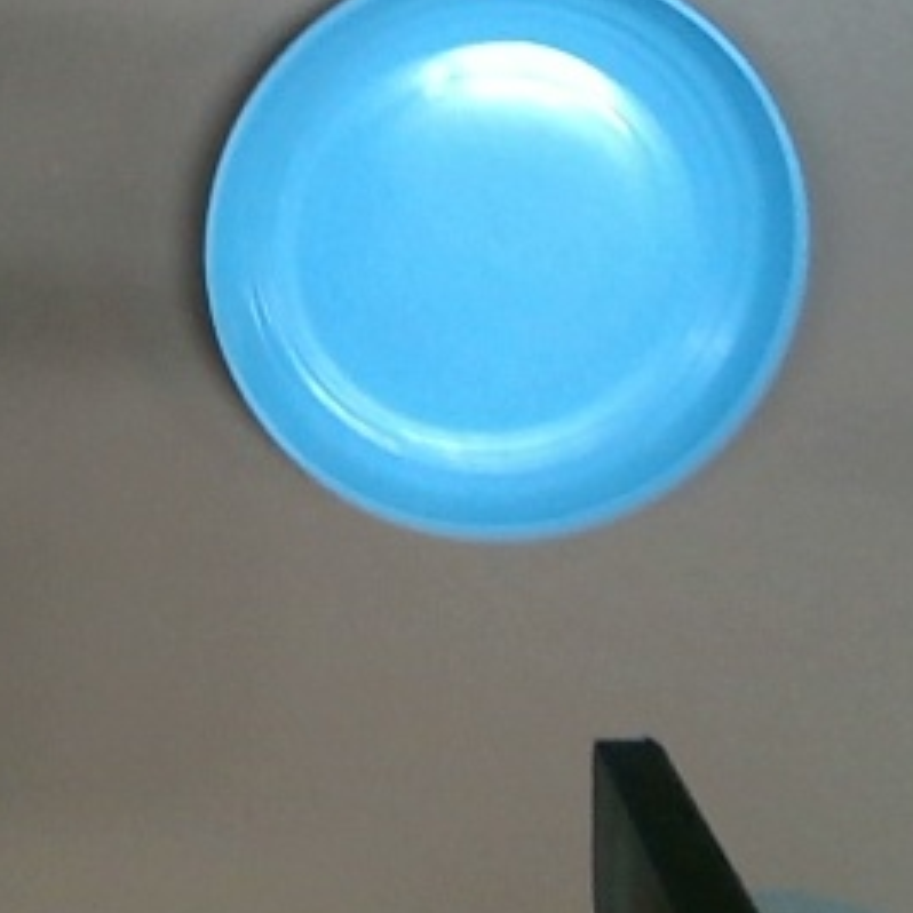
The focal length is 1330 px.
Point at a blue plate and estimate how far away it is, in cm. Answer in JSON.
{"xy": [509, 228], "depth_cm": 45.6}
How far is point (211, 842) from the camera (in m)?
0.517
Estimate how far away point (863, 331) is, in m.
0.469
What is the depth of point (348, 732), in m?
0.505
